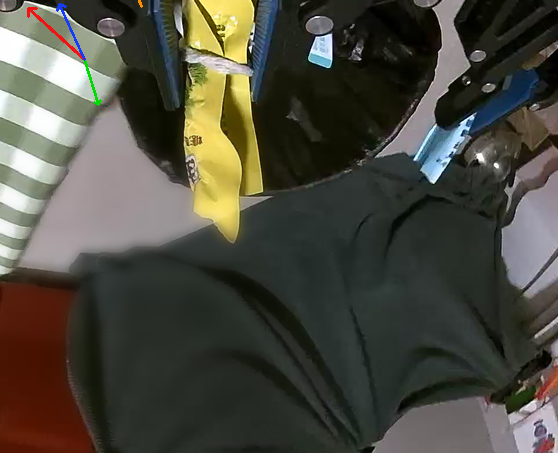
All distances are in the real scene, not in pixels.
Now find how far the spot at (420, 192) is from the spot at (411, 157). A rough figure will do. ~193 mm
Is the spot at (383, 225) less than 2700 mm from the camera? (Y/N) Y
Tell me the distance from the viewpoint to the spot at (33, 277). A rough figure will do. Around 1106 mm.
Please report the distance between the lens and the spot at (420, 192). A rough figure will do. Approximately 1292 mm.
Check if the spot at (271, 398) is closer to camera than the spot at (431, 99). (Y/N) N
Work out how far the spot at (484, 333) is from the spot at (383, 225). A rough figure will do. Roughly 595 mm.
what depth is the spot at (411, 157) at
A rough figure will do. Approximately 1154 mm.
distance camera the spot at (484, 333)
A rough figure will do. The spot at (484, 333) sits about 1142 mm away.
